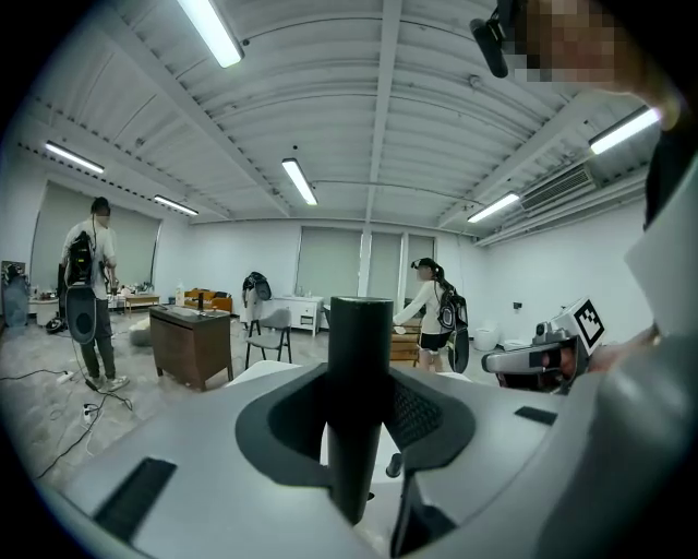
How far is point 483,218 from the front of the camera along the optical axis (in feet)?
9.642

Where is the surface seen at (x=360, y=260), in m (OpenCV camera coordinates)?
(0.236, -0.522, 4.000)

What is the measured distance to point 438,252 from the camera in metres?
3.777

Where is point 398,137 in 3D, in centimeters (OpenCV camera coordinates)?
(56.1, -170.2, 153.5)

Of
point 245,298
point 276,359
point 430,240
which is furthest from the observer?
point 430,240

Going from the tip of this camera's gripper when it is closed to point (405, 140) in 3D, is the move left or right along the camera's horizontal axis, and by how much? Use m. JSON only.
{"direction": "right", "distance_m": 0.642}

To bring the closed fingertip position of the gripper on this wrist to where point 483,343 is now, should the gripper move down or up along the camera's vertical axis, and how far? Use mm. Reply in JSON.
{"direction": "down", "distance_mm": 1270}

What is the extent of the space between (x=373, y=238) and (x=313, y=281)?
1826mm

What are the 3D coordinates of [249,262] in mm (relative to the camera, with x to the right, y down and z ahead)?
(-2710, -513, 3998)

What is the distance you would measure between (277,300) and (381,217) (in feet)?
9.827

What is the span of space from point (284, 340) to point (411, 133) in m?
3.727

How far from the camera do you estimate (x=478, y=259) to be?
12.066ft

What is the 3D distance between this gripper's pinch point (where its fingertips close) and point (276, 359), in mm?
2583

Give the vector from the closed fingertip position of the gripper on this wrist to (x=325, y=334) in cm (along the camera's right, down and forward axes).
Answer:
(-57.6, 113.9, 349.2)

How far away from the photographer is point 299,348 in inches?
106.22

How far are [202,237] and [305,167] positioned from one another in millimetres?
4340

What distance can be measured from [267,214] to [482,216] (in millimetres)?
4757

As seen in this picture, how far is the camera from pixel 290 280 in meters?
3.955

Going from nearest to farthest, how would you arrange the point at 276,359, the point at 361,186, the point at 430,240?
1. the point at 276,359
2. the point at 361,186
3. the point at 430,240

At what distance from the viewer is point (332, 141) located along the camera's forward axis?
5.581 ft

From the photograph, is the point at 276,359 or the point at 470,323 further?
the point at 470,323

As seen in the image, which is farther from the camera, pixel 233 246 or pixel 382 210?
pixel 233 246

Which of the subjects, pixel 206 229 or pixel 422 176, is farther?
pixel 206 229

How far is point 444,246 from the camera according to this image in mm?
3774

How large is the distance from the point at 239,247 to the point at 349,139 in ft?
12.972

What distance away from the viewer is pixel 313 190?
114.88 inches

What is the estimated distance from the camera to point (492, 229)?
3.278 metres
